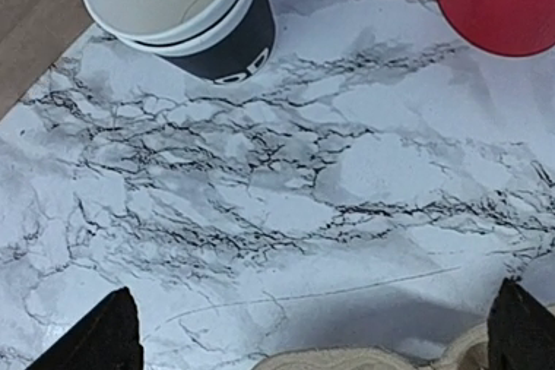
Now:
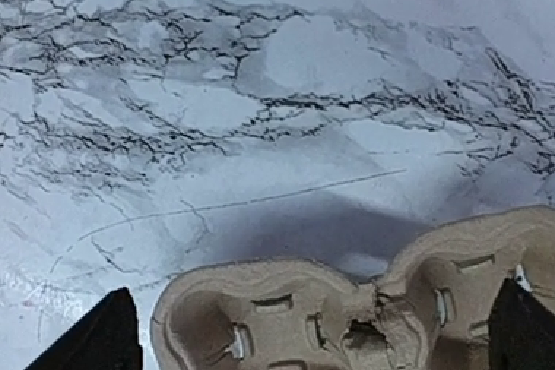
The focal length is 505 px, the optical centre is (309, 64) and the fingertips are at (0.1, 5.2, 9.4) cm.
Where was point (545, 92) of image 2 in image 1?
out of view
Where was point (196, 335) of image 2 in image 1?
out of view
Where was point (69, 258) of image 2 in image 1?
[156, 336]
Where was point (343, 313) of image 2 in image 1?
out of view
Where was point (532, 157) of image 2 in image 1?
out of view
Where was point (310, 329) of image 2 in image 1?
out of view
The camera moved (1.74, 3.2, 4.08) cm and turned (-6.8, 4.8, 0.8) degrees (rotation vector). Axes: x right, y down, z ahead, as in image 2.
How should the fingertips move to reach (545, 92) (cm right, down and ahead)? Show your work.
In image 1: out of view, so can't triangulate
Estimated depth ~ 26.0 cm
Right of the camera ~ 13.2 cm
Down from the camera ~ 1.6 cm
Offset = (right, down, depth) - fingertips = (13.2, 1.6, 26.0) - (0.1, 5.2, 9.4) = (13.1, -3.6, 16.6) cm
Would closing now pinch that exact spot? no
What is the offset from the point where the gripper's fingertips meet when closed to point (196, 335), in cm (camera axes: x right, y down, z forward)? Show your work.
In image 1: out of view, so can't triangulate
Estimated depth ~ 21.6 cm
Right of the camera ~ -5.4 cm
Down from the camera ~ 13.1 cm
Offset = (right, down, depth) - fingertips = (-5.4, 13.1, 21.6) - (0.1, 5.2, 9.4) = (-5.5, 7.9, 12.2) cm
Would closing now pinch that exact spot? no
